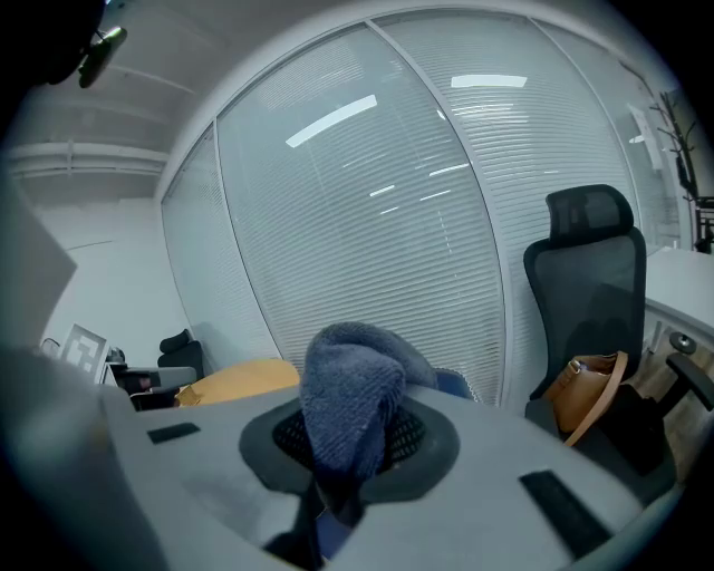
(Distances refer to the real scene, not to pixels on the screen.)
- measured distance pixel x=249, y=236 to pixel x=376, y=203: 24.3 inches
- pixel x=329, y=229 vs pixel x=249, y=236 farther: pixel x=249, y=236
- pixel x=286, y=185 observed depth: 23.8 inches
- distant one of pixel x=293, y=216, pixel x=376, y=203: pixel x=293, y=216
- pixel x=387, y=286 distance from lens: 23.5 inches
- straight-line distance pixel x=293, y=216 to pixel x=394, y=215: 15.7 inches
